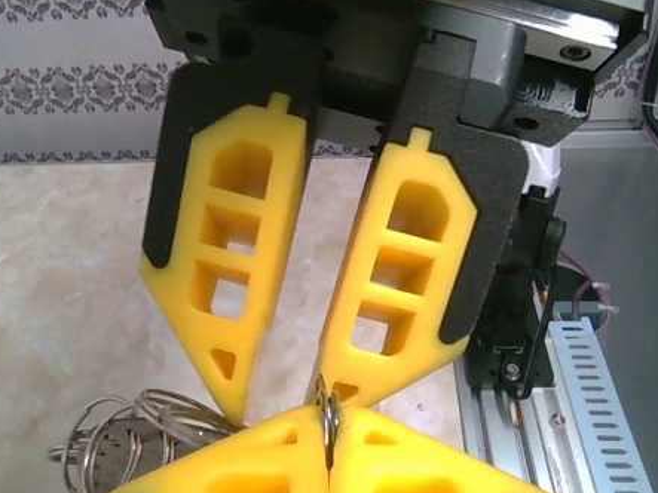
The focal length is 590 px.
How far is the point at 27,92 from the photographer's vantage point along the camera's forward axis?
31.31 inches

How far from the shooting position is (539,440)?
459 mm

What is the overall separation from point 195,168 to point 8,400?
0.50 meters

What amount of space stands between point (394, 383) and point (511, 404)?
41.0 centimetres

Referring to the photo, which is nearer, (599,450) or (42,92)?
(599,450)

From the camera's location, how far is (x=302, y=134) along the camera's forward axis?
0.11 meters

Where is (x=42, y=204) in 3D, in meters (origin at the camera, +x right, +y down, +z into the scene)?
(-0.358, -0.053, 0.722)

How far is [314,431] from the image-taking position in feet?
0.27

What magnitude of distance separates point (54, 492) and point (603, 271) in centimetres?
52.9

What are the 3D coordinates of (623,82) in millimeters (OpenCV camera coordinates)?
(373, -208, 732)

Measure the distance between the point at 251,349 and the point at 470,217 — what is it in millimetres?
49

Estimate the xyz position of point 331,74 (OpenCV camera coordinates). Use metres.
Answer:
(0.001, -0.039, 0.131)

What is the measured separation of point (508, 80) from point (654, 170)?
0.69 m

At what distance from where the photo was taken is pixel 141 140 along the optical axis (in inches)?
32.92

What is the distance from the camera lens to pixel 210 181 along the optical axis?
0.361 ft

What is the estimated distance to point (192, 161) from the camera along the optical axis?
0.11 m

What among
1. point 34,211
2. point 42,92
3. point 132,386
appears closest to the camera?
point 132,386

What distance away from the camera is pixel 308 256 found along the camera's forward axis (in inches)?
24.61

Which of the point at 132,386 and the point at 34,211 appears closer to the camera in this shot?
the point at 132,386

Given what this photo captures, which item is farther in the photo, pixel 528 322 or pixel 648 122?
pixel 648 122

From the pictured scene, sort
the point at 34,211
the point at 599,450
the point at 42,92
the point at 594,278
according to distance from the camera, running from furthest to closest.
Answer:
1. the point at 42,92
2. the point at 34,211
3. the point at 594,278
4. the point at 599,450

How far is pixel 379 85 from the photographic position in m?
0.13
